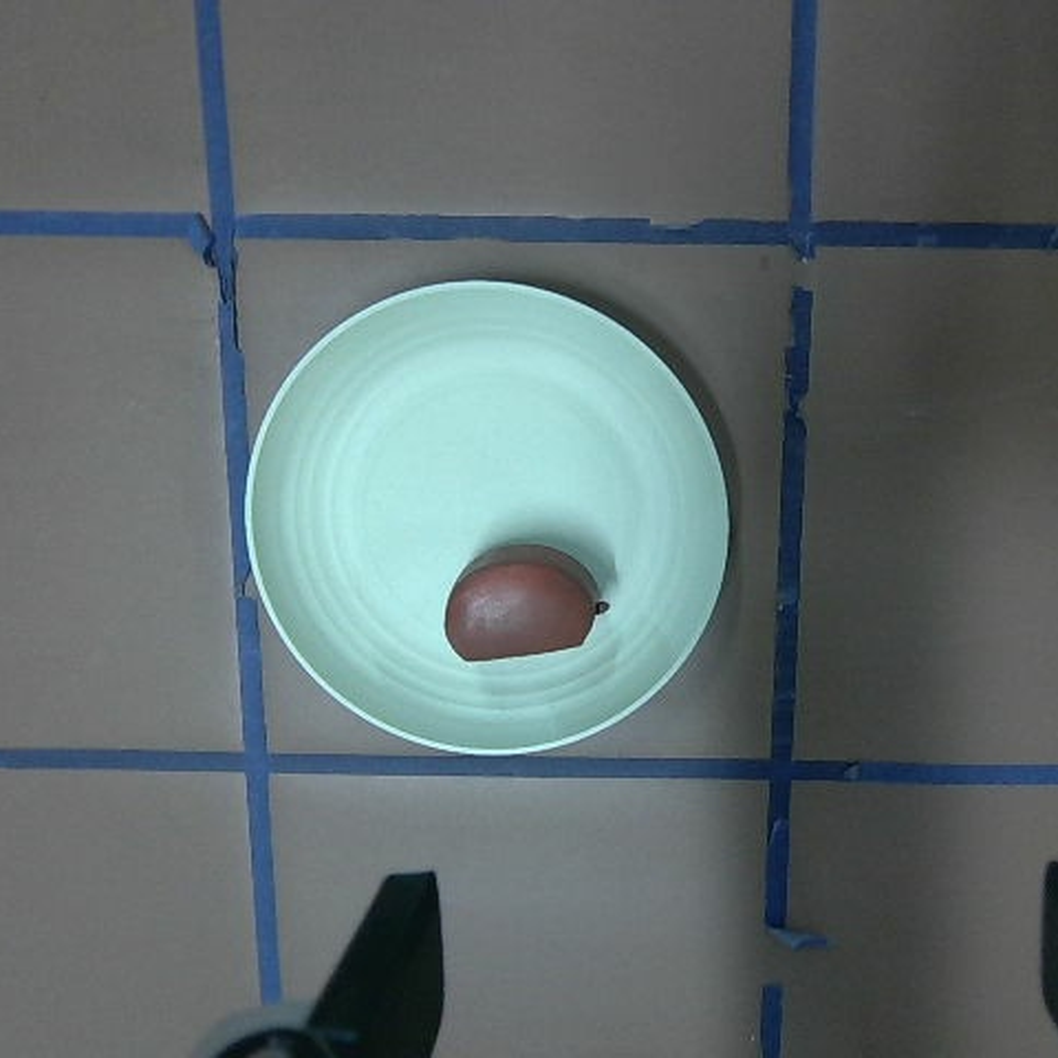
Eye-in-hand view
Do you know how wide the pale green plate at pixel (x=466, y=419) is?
around 20.1 centimetres
